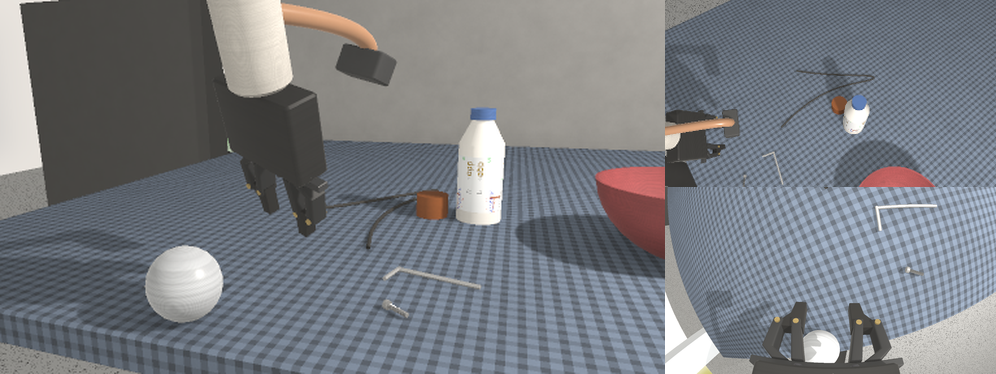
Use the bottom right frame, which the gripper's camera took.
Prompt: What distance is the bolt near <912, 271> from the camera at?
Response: around 0.157 m

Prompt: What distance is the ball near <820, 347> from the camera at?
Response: around 0.168 m

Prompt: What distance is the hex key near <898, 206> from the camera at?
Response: around 0.141 m

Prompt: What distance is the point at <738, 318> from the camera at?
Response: around 0.255 m

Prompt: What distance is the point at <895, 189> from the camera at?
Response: around 0.138 m

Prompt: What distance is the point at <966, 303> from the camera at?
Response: around 0.153 m

